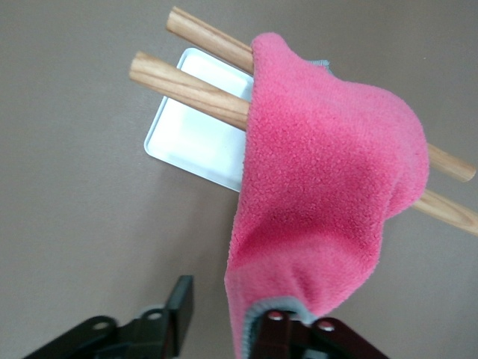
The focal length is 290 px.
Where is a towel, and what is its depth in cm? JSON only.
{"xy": [321, 194], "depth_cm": 14.0}
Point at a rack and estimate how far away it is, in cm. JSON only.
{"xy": [187, 83], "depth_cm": 13.9}
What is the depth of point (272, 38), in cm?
17.1
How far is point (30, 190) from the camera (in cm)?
24.6
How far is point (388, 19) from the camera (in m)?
0.310
